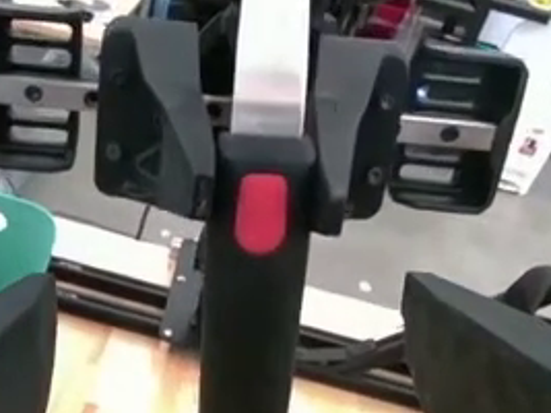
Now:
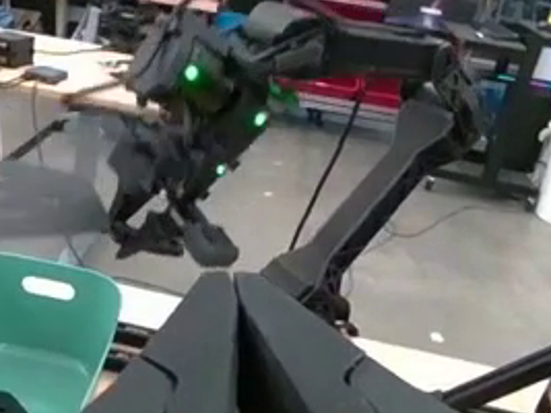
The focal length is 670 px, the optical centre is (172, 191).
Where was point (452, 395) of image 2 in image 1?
[385, 344]
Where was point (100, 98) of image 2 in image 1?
[45, 25]
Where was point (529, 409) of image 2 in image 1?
hidden
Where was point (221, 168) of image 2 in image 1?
moved
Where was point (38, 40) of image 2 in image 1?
out of view
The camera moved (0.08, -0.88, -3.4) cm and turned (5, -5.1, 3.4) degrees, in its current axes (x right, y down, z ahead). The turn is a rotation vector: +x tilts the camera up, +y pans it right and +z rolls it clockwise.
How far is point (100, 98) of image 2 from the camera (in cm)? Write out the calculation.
Match in image 1: (45, 25)
Lens distortion: small
Without the rotation = (45, 25) rotated by (-5, 5.1, -3.4) degrees = (100, 93)
Disparity in y = 93 - 98 = -5 px, too small to triangulate
Estimated depth: about 200.1 cm
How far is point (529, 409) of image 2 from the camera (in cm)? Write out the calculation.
Match in image 1: hidden, so can't triangulate
Estimated depth: about 77.6 cm
